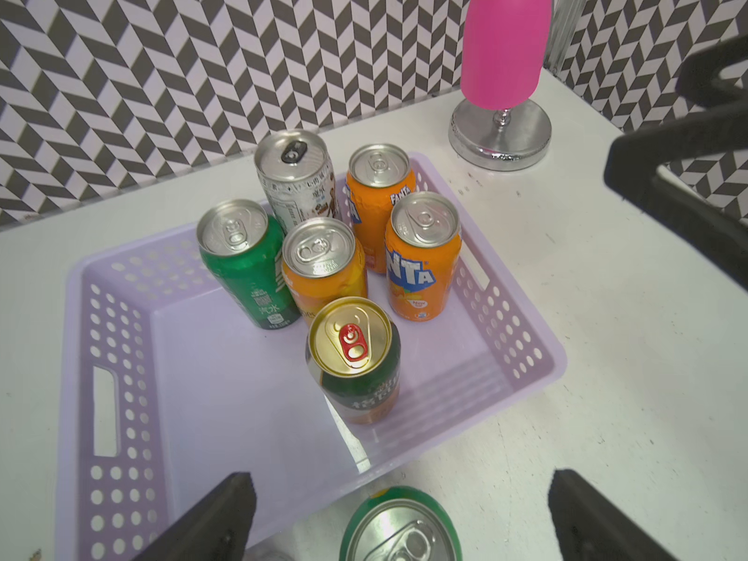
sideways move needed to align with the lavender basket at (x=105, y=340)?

Approximately 239 millimetres to the left.

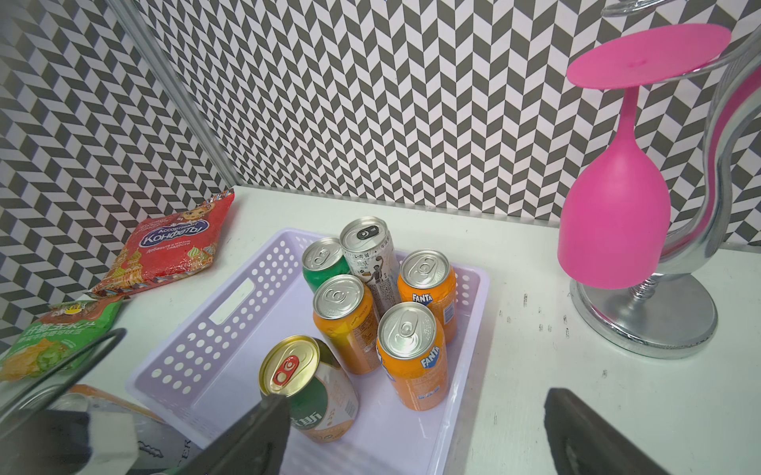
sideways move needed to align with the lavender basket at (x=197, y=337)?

Approximately 266 millimetres to the left.

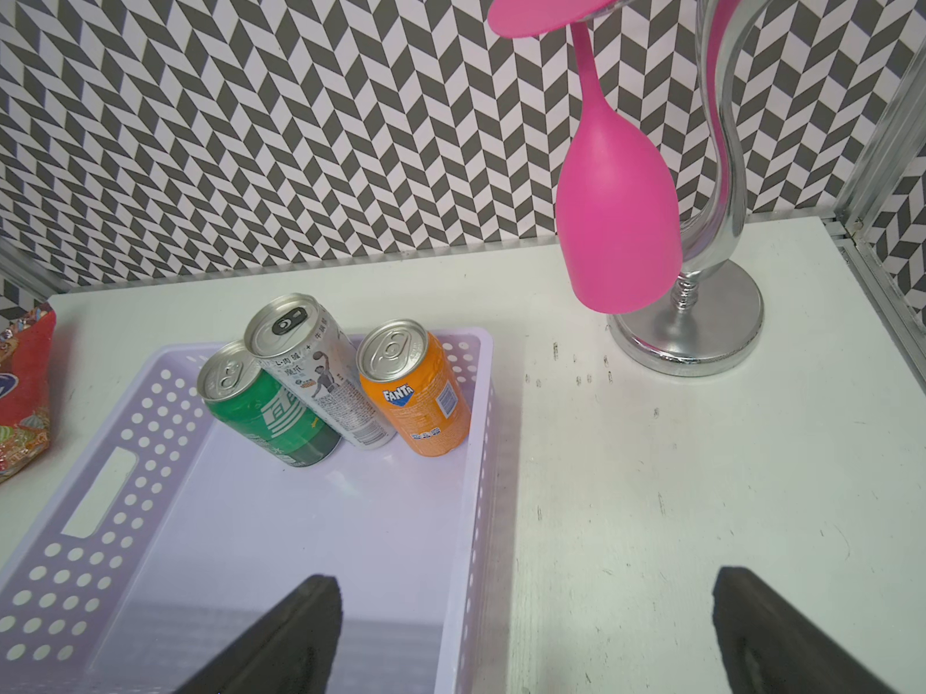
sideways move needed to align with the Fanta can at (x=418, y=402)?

Approximately 66 millimetres to the left.

